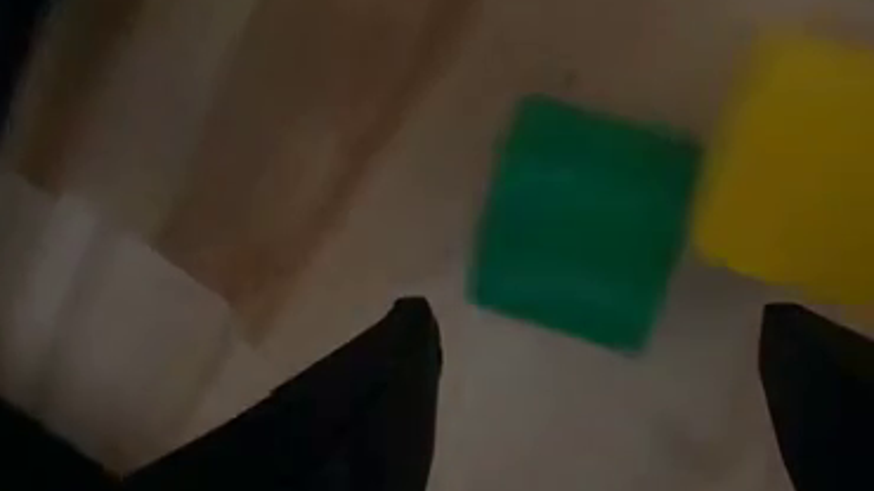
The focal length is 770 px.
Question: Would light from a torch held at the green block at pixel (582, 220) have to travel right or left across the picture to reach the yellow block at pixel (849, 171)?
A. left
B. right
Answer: B

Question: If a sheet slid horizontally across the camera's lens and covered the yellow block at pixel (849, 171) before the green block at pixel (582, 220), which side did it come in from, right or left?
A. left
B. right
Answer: B

